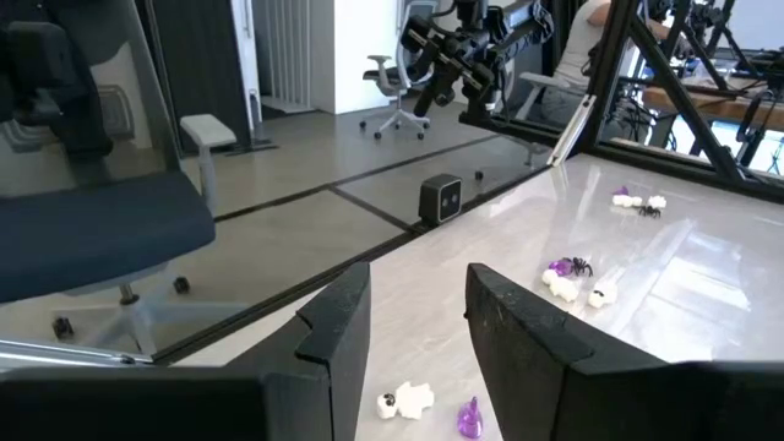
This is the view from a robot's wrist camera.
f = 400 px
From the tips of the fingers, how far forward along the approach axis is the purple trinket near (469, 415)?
Roughly 8.3 centimetres.
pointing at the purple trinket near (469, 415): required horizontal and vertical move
Right by 3.6 centimetres, down by 13.5 centimetres.
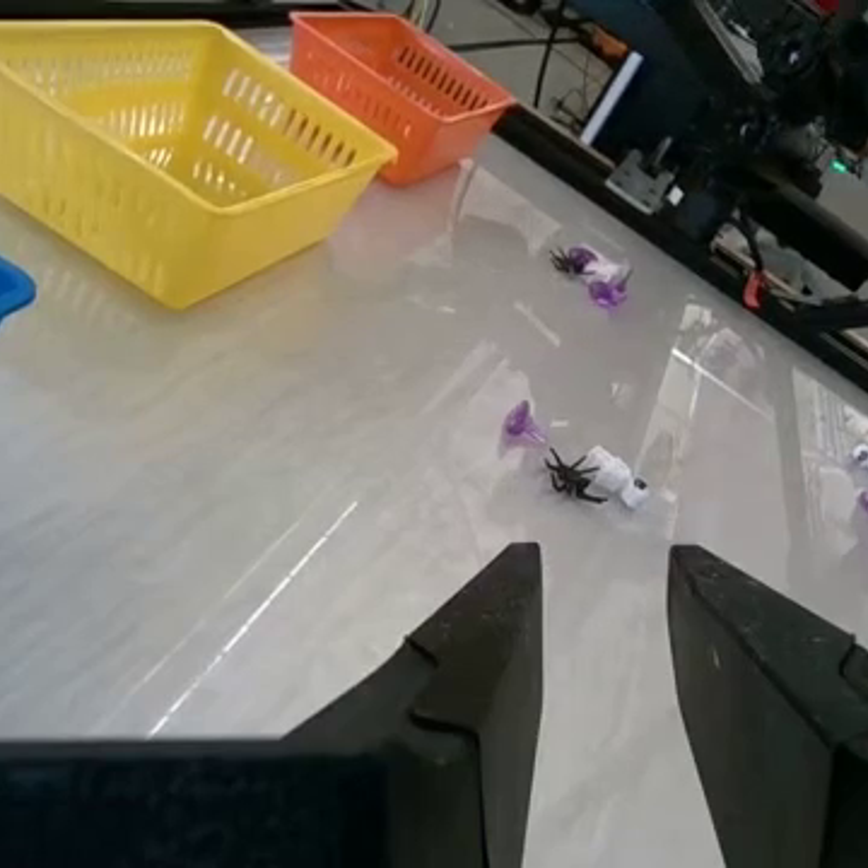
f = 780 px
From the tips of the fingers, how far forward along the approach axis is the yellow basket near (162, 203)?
Roughly 18.3 centimetres.
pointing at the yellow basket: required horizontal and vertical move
Left by 14.0 centimetres, up by 4.1 centimetres.
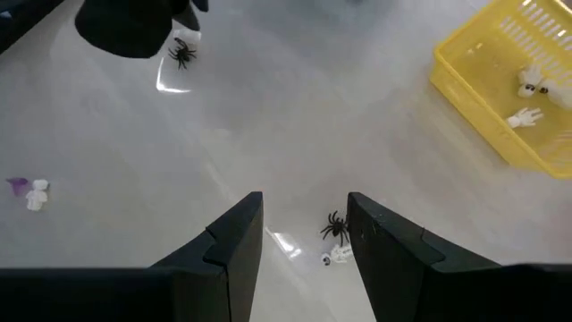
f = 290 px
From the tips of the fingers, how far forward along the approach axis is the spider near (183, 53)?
Roughly 26.7 centimetres.
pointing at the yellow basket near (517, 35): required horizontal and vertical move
Right by 22.5 centimetres, up by 7.2 centimetres.
